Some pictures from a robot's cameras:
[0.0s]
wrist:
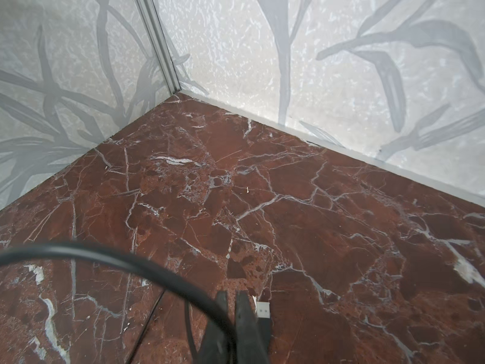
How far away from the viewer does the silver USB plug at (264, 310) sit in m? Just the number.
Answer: 0.245
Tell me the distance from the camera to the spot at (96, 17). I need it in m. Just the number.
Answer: 0.455
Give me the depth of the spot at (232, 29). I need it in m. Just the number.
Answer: 0.420
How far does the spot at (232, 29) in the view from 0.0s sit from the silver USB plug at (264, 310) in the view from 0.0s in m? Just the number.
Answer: 0.470
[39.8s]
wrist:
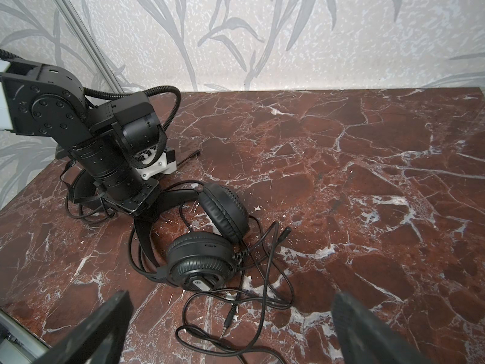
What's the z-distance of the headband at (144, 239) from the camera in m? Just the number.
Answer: 0.363
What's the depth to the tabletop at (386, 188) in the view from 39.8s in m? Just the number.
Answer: 0.384
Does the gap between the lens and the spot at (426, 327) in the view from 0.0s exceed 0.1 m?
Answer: Yes.
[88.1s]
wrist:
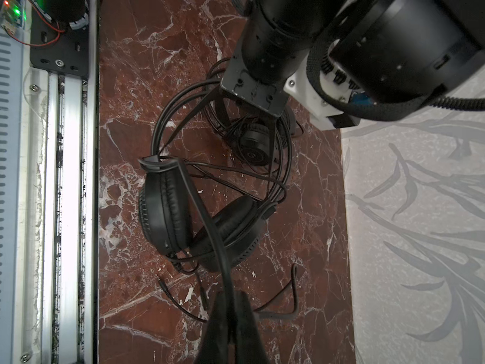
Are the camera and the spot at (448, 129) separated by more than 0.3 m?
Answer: Yes.
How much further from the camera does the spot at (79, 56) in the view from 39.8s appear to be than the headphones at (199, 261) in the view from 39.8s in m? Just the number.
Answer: 0.483
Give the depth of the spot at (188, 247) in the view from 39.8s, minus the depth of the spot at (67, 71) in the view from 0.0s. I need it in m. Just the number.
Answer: -0.194
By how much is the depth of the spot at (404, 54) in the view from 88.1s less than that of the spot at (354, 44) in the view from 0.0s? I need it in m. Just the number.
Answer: 0.199
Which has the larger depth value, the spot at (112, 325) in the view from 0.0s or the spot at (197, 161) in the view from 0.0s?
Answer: spot at (197, 161) in the view from 0.0s
